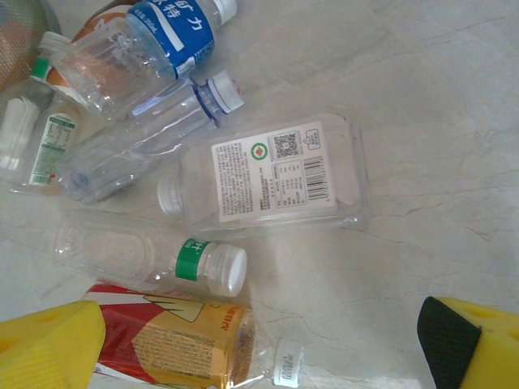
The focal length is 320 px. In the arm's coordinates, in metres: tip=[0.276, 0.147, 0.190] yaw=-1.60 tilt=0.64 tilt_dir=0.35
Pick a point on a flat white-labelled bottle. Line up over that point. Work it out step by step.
Flat white-labelled bottle: at (272, 174)
Where the gripper would land: (318, 264)
Gap right in the picture: about -0.026 m
Gap up in the picture: about 0.067 m
Picture right, in the arm's axes = (cos(yaw), sin(yaw)) = (cos(-1.60), sin(-1.60)) = (-0.029, -1.000)
Picture up, in the arm's axes = (-sin(yaw), cos(yaw)) = (1.000, -0.029)
Move = gap right * picture right + gap up * picture up = -0.026 * (-0.029, -1.000) + 0.067 * (1.000, -0.029) = (0.068, 0.024) m
New position = tip + move = (0.276, 0.147) + (0.068, 0.024) = (0.344, 0.171) m
Length of the move = sqrt(0.068^2 + 0.024^2) = 0.072 m
Lined up to begin with (within 0.02 m)? 0.072 >= 0.02, so no
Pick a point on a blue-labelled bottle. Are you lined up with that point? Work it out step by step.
Blue-labelled bottle: at (169, 31)
Where the gripper would land: (318, 264)
Gap right in the picture: about -0.102 m
Gap up in the picture: about 0.184 m
Picture right, in the arm's axes = (cos(yaw), sin(yaw)) = (cos(-1.60), sin(-1.60)) = (-0.029, -1.000)
Picture up, in the arm's axes = (-sin(yaw), cos(yaw)) = (1.000, -0.029)
Move = gap right * picture right + gap up * picture up = -0.102 * (-0.029, -1.000) + 0.184 * (1.000, -0.029) = (0.187, 0.097) m
New position = tip + move = (0.276, 0.147) + (0.187, 0.097) = (0.463, 0.244) m
Length of the move = sqrt(0.187^2 + 0.097^2) = 0.211 m
Lined up (within 0.02 m)? 0.211 >= 0.02, so no
